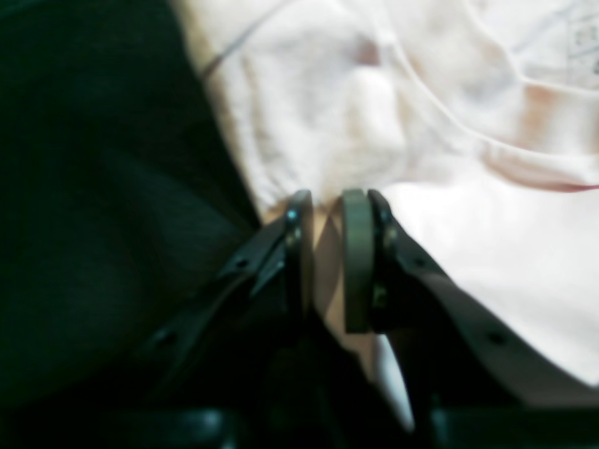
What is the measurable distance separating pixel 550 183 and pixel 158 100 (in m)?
0.159

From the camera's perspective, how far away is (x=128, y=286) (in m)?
0.118

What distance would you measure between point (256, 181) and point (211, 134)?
0.026 m

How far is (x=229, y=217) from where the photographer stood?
12.5 centimetres

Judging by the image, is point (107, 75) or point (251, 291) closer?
point (251, 291)

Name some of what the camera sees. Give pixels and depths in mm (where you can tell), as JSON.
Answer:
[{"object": "collar", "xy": [554, 125], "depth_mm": 130}, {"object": "T-shirt", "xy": [554, 263]}]

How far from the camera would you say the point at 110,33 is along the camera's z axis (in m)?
0.137

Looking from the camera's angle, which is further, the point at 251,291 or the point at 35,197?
the point at 35,197

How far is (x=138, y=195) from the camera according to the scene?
0.125 m

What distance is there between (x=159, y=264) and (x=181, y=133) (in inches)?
1.92

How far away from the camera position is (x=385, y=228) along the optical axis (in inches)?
3.78

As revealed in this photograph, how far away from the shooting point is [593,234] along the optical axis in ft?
0.412

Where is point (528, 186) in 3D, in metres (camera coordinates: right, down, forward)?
(0.095, -0.016, 0.131)

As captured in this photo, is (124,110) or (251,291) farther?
(124,110)

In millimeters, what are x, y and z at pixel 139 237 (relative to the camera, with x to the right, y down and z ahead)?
(-54, 5, 121)

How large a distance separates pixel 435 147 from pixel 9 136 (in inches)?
6.01

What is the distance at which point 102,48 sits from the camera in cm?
13.6

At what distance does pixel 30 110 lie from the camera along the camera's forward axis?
12.9 cm
